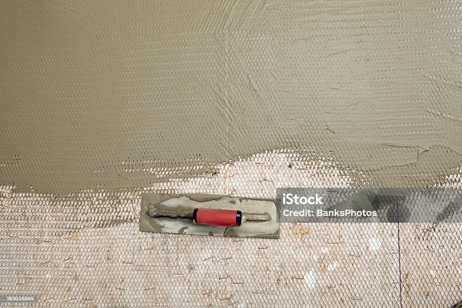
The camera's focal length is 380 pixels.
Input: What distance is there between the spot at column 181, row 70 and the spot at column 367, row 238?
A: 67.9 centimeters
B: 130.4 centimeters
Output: A
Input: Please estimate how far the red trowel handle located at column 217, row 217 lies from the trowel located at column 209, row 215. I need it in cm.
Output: 2.2 centimeters
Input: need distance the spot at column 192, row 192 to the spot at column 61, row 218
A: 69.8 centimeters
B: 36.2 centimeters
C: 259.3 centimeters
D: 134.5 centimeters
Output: B
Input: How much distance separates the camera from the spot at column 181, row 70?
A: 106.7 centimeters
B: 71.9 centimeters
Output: A
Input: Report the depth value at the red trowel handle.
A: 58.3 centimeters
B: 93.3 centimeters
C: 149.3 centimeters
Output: B
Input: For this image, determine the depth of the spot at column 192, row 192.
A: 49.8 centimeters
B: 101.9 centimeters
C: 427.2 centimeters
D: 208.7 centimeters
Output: B
